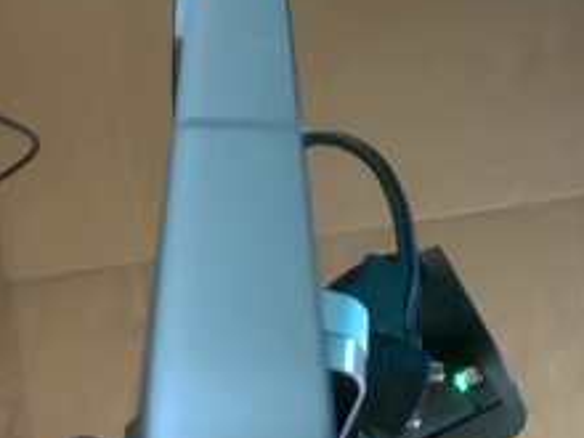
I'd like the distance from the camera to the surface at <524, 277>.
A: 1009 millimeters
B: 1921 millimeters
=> A
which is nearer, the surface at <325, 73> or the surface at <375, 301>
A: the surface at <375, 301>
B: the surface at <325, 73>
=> A
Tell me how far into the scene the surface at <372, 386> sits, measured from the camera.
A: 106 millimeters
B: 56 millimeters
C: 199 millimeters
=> C
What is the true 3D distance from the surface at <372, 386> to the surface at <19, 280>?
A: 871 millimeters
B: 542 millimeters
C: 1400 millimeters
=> A
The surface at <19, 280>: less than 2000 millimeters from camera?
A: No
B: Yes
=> B
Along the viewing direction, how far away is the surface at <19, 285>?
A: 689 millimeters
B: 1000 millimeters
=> B
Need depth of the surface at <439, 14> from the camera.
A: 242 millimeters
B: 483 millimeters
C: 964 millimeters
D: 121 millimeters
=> C
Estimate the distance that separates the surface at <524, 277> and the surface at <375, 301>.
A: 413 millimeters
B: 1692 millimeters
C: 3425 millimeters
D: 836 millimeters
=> D
